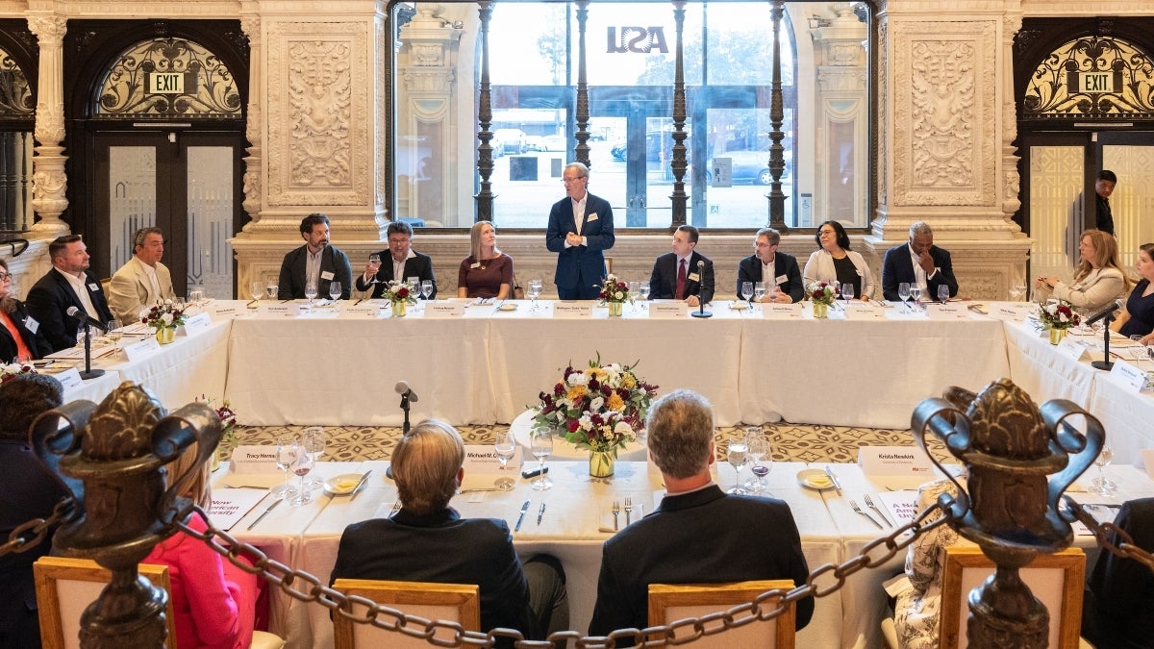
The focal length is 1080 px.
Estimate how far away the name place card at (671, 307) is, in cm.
620.7
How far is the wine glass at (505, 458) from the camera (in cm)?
333.6
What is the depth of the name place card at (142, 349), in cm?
515.6
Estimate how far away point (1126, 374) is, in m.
4.50
